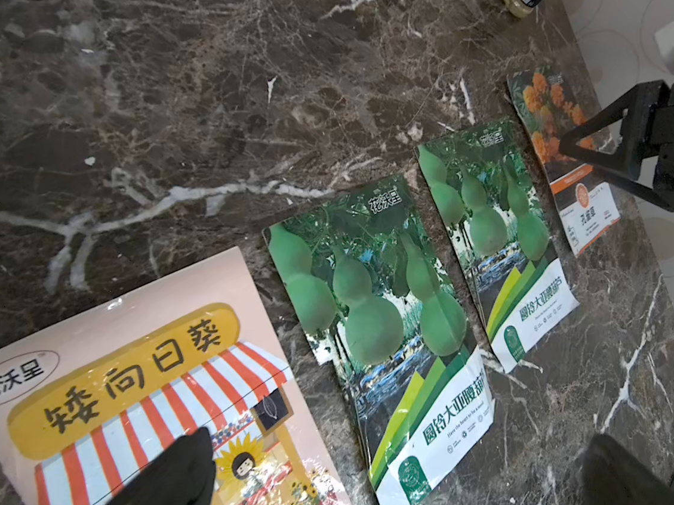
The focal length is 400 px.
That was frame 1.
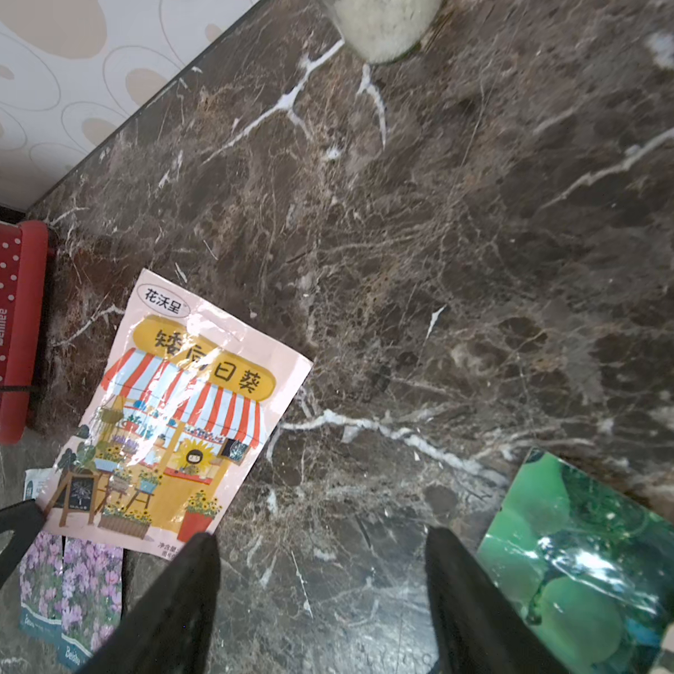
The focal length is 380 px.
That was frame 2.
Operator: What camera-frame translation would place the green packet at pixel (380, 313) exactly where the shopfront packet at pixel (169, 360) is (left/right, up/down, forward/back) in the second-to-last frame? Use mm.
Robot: Left 94 mm, down 8 mm, back 65 mm
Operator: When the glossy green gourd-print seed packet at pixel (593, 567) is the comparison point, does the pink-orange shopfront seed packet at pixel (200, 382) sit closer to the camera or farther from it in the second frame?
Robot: Farther
